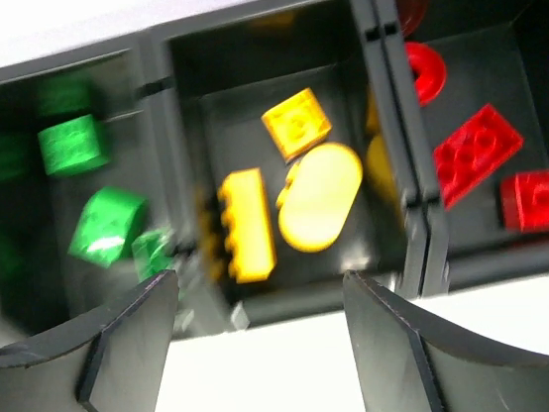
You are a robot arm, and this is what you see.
Seen from the wrist camera, is moving the small red lego at (485,142) toward the green brick at (70,146) a move to the right or to the left? Format: JSON -> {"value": "left"}
To reach the green lego at (113,216) in this image, which way should the green brick at (70,146) go vertically? Format: JSON -> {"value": "down"}
Hey, can you tell me if the green lego at (113,216) is wider than 0.08 m? Format: JSON -> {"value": false}
When the small red lego at (485,142) is moved to the green lego at (113,216), does it go right or left in the photo? Format: JSON -> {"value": "left"}
For reaching the small red lego at (485,142), does the green lego at (113,216) go up or down in the picture? Format: JSON -> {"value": "up"}
